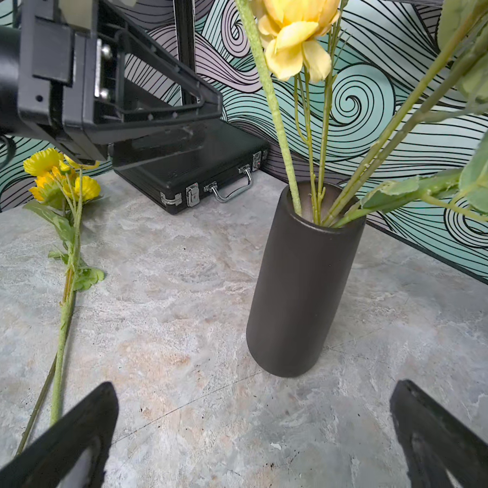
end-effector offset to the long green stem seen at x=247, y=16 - left by 0 centimeters, up by 13 centimeters, forward by 16 centimeters
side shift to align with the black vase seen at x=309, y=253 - right by 5 centimeters
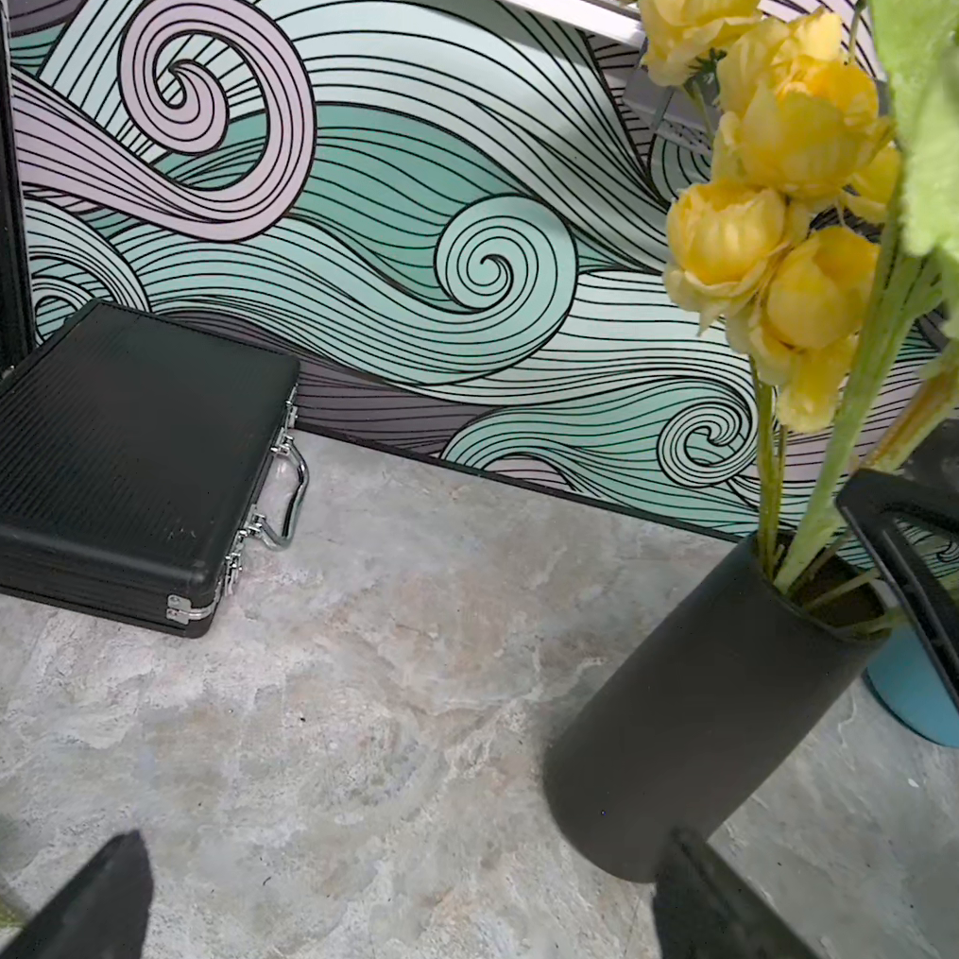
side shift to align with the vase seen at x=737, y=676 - right by 16 centimeters
